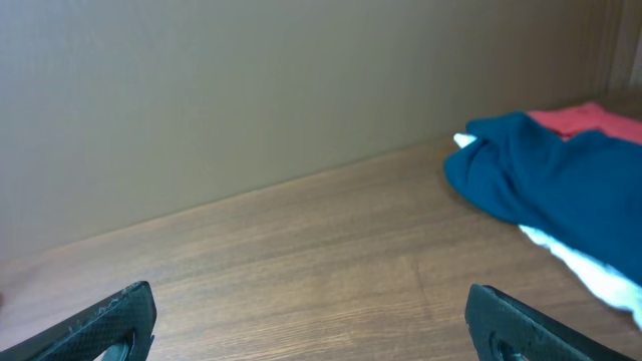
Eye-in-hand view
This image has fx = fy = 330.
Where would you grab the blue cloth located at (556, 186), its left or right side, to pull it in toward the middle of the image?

left

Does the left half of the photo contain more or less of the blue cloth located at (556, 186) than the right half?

less

